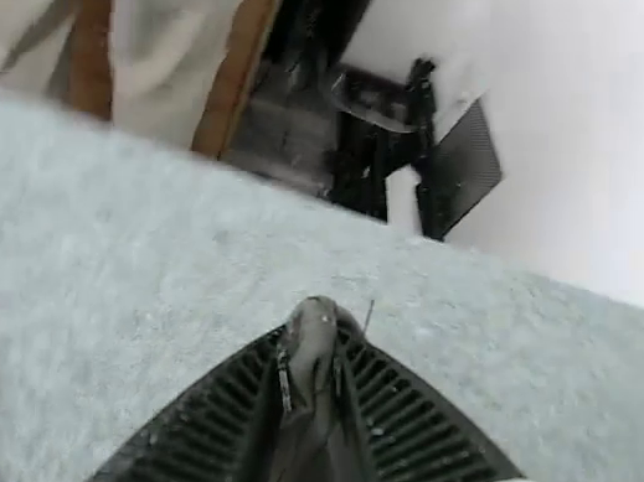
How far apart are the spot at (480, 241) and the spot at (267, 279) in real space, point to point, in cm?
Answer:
Looks like 71.2cm.
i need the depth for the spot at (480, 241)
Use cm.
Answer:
The camera is 109.6cm from the spot at (480, 241).
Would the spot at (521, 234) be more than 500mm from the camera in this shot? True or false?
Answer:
true
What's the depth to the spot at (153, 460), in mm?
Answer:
87mm or so.
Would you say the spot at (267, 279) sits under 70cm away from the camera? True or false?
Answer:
true
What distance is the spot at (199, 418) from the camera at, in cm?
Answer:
Around 9.5cm.
